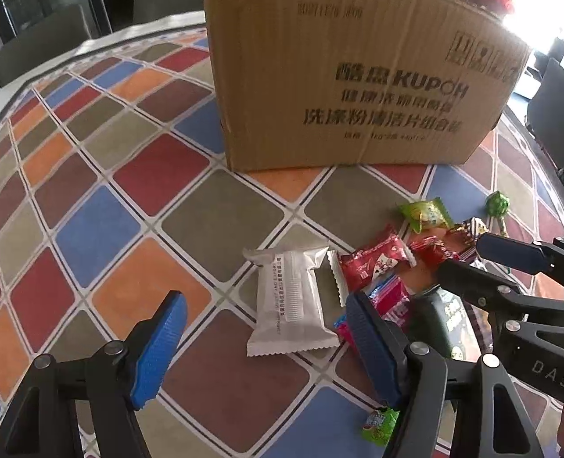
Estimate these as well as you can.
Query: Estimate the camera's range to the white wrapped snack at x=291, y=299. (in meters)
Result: It's 0.135m away.
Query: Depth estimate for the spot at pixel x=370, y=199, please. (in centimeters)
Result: About 19.7cm.
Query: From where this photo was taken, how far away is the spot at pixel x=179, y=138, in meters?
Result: Depth: 0.219m.
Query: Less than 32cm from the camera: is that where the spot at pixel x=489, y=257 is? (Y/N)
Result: Y.
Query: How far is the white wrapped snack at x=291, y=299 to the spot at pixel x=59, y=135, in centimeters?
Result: Estimated: 31.9cm.
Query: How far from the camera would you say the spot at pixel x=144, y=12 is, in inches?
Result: Roughly 15.5in from the viewpoint.
